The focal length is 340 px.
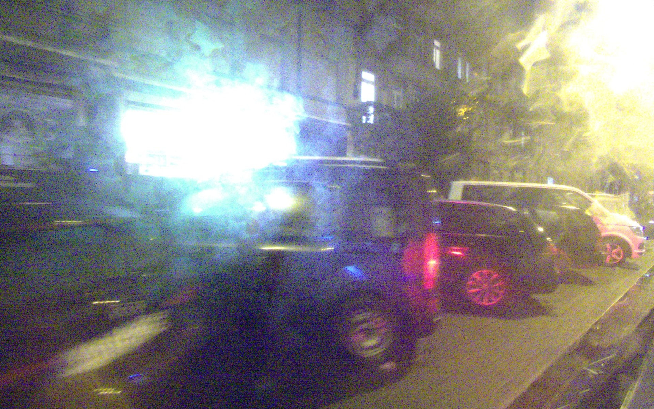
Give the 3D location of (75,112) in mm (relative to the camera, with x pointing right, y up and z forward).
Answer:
(-6575, 2249, 8984)

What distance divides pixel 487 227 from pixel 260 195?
11.2 ft

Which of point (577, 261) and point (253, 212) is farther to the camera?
point (577, 261)

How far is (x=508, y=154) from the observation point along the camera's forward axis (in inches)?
1065

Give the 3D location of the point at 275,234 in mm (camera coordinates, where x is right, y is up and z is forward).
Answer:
(-464, -319, 3312)

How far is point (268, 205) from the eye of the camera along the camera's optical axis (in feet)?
10.5

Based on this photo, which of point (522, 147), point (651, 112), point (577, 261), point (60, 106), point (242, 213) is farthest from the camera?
point (651, 112)

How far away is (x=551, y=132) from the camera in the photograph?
3318cm

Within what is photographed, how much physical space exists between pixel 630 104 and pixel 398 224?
4108 cm

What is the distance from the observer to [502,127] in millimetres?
27024

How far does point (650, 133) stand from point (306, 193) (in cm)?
4113

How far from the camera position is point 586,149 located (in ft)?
139

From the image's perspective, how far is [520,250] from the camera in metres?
4.62

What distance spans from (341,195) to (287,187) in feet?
1.83

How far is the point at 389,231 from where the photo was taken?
3.26 m

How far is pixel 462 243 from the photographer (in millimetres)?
4839

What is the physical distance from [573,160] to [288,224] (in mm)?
44091

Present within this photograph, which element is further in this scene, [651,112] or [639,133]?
[651,112]

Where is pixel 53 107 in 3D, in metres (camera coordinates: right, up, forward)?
(-10.43, 3.45, 13.11)

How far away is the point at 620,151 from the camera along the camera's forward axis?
3079 centimetres

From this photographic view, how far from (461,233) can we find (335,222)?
8.59 ft

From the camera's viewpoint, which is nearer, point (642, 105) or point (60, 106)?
point (60, 106)

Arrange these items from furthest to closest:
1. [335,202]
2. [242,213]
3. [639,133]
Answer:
1. [639,133]
2. [242,213]
3. [335,202]
